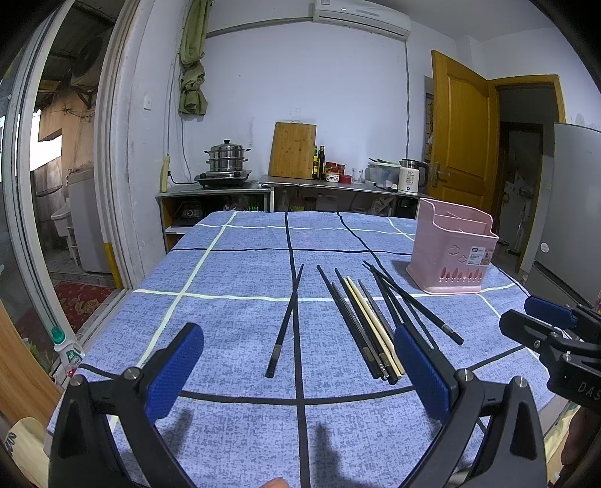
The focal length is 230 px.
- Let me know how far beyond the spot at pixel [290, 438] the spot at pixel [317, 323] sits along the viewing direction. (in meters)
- 0.13 m
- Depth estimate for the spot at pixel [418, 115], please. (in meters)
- 1.51 m
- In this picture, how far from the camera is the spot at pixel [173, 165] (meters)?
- 1.35 m
